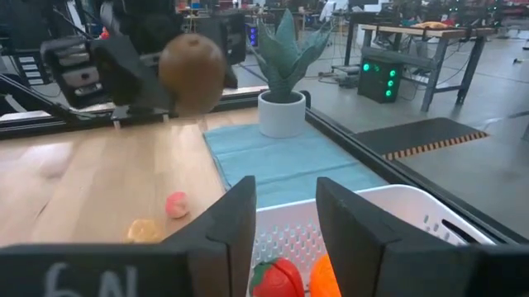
which way to nudge the arm for the white tupperware at x=407, y=203, left or right
Right
How far is the teal potted plant at x=283, y=82 from the end of the gripper fingers? A rough figure will do.
About 17 inches
Robot, how far forward along the gripper's axis is the white tupperware at x=407, y=203 from your fingertips? A rough figure will do.
About 5 inches
Which way is the round brown fruit at x=192, y=73 from the gripper, left or right?
Left
